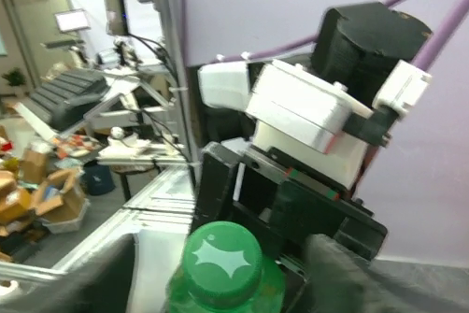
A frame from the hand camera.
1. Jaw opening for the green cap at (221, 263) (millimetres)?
28 mm
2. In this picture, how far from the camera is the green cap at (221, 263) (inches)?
5.2 in
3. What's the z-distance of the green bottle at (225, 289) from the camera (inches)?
5.0 in
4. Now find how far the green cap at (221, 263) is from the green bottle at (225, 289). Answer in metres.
0.009 m
